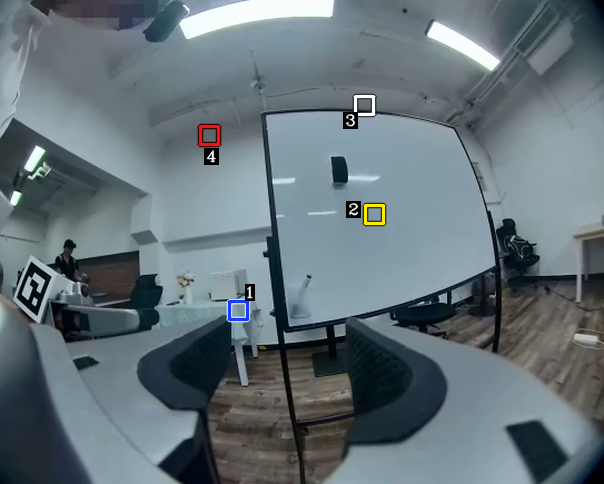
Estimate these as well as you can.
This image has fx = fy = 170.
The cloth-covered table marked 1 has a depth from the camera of 1.31 m.
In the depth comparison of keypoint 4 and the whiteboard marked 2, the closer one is the whiteboard marked 2.
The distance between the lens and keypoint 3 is 2.05 m.
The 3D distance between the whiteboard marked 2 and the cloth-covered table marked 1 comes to 1.26 m.
